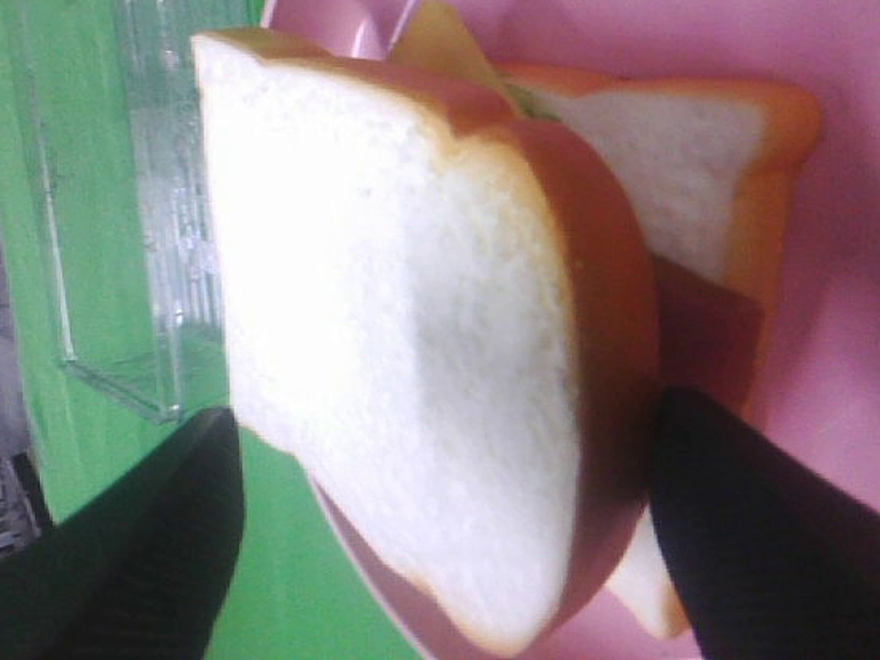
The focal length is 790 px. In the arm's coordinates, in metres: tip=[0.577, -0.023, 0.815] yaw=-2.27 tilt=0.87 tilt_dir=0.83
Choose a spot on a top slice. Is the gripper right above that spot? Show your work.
Top slice: at (404, 343)
Where the gripper would land: (480, 433)
Gap right in the image ≈ -0.021 m
Gap up in the image ≈ 0.007 m
Image right, in the arm's axes = (cos(yaw), sin(yaw)) = (cos(-2.27), sin(-2.27)) = (-0.644, -0.765)
Image up, in the arm's axes = (-sin(yaw), cos(yaw)) = (0.765, -0.644)
Move = gap right × image right + gap up × image up = -0.021 × (-0.644, -0.765) + 0.007 × (0.765, -0.644) = (0.019, 0.012) m
Goal = tip + move = (0.577, -0.023) + (0.019, 0.012) = (0.596, -0.011) m
Length of the move = √(0.019² + 0.012²) = 0.022 m
Lined up (within 0.02 m)? 0.022 ≥ 0.02, so no
